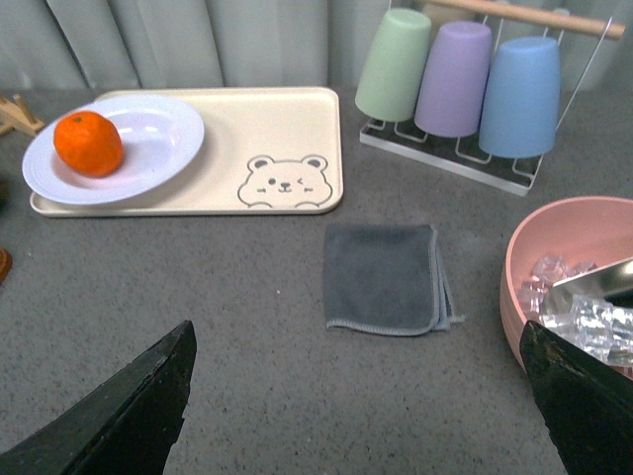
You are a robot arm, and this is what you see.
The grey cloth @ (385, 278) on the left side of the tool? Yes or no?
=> No.
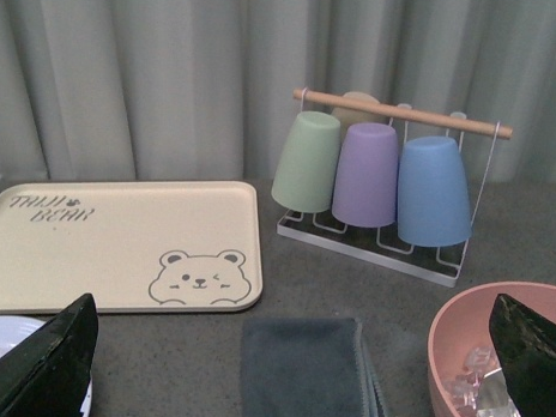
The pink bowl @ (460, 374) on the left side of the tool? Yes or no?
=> No.
